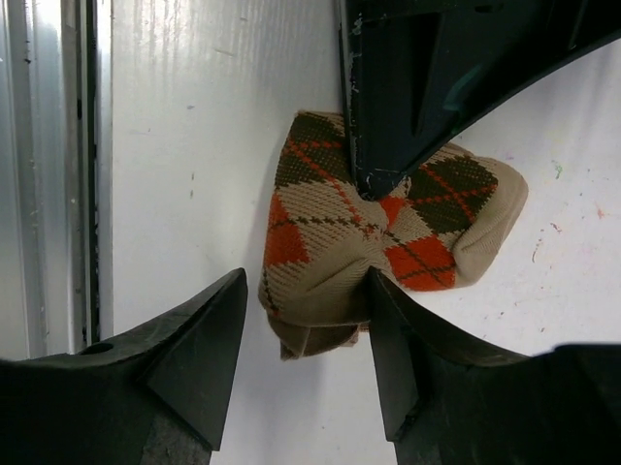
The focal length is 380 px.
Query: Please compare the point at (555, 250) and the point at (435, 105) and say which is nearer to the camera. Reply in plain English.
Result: Measured from the camera, the closer of the point at (555, 250) and the point at (435, 105) is the point at (435, 105).
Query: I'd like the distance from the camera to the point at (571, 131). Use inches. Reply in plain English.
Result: The estimated depth of the point at (571, 131) from the camera is 7.5 inches.
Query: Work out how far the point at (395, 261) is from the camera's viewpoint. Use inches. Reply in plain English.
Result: The point at (395, 261) has a depth from the camera of 6.8 inches.
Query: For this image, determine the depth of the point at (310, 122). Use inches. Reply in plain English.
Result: The point at (310, 122) lies at roughly 5.9 inches from the camera.
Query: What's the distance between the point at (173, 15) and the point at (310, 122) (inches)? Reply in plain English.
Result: Measured in 3D, the distance from the point at (173, 15) to the point at (310, 122) is 2.7 inches.
